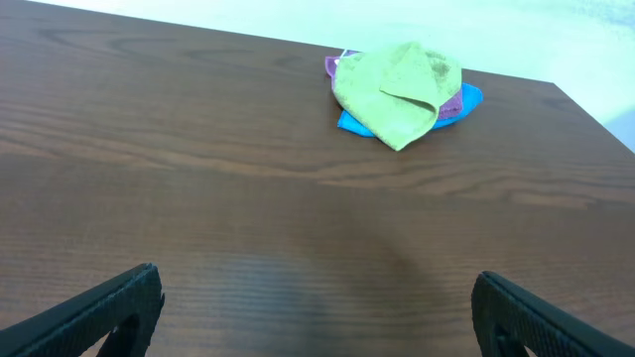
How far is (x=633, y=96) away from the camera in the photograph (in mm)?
699

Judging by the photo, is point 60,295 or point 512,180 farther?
point 512,180

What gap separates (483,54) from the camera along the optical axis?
62.4 centimetres

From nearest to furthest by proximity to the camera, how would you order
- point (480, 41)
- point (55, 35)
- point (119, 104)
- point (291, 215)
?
1. point (291, 215)
2. point (119, 104)
3. point (55, 35)
4. point (480, 41)

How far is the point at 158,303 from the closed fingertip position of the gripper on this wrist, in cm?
4.7

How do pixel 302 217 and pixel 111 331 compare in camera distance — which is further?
pixel 302 217

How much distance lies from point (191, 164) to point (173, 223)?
74mm

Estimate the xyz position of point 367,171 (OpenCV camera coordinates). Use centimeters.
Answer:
(5.9, -0.6, 35.7)

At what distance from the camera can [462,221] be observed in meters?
0.324

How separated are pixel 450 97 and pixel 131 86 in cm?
39.9

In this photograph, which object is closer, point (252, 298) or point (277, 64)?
point (252, 298)

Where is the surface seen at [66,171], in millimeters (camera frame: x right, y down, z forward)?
(-225, -5, 290)

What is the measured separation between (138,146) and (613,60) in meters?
0.872

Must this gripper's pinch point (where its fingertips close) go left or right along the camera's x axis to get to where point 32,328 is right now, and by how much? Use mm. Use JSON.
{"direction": "left", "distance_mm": 51}

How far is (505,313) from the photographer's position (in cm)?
8.0

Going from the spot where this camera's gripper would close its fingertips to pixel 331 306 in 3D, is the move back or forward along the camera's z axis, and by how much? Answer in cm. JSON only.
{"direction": "forward", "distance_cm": 14.5}

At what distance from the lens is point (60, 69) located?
398 mm

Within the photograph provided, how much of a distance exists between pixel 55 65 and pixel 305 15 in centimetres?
38.0

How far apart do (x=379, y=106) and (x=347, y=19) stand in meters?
0.262

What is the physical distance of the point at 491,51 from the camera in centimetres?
62.1

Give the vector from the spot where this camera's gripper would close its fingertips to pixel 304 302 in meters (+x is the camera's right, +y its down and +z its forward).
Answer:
(-0.008, 0.059, 0.144)

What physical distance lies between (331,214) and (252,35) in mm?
407

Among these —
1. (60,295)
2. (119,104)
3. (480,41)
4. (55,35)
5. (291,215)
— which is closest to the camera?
(60,295)

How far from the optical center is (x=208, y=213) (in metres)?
0.281

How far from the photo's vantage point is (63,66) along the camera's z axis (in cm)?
40.5

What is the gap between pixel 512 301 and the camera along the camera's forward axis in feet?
0.254

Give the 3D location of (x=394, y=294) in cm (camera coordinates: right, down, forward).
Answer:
(6.3, 9.3, 25.5)
